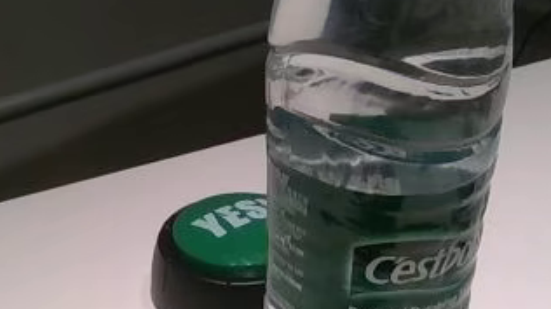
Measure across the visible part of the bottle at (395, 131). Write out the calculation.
Actual span ≈ 6.0 cm
Endpoints: (267, 130), (497, 132)
Span in pixels = √((497 - 267)² + (132 - 130)²) = 230 px
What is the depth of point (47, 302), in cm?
33.6
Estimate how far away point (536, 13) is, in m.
0.989
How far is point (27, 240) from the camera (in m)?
0.389
